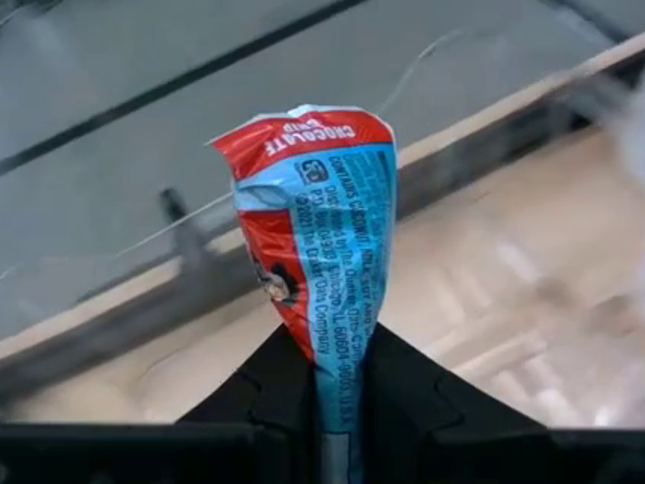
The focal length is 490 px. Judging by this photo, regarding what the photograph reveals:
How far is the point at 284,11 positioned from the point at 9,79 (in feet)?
3.689

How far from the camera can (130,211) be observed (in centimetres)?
142.1

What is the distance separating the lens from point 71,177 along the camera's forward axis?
1.532 m

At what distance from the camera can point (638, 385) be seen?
234mm

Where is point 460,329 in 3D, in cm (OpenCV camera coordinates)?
(7.1, 4.5, 25.8)

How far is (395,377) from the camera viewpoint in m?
0.074

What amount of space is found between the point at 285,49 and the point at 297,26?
0.129 m

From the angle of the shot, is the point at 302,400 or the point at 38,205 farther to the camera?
the point at 38,205

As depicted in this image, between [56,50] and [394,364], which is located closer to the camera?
[394,364]

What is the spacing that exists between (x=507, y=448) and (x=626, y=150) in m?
0.298

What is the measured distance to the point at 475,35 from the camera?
1584 millimetres

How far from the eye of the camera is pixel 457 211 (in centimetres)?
29.4

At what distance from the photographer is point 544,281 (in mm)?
265

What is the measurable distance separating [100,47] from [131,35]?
134 millimetres

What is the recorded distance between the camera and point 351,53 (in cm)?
163.1

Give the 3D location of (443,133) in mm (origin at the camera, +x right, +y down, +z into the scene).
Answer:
(75, -68, 313)

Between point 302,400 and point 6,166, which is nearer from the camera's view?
point 302,400

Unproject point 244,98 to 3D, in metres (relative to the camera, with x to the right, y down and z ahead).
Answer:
(-0.258, -0.471, 1.598)

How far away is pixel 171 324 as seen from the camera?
0.274 m

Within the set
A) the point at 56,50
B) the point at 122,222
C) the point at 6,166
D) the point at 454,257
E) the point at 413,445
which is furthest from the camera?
the point at 56,50

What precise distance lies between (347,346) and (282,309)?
0.040 feet

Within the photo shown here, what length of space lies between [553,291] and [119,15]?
217.0cm

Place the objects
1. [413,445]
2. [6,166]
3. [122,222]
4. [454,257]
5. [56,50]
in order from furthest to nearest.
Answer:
1. [56,50]
2. [6,166]
3. [122,222]
4. [454,257]
5. [413,445]
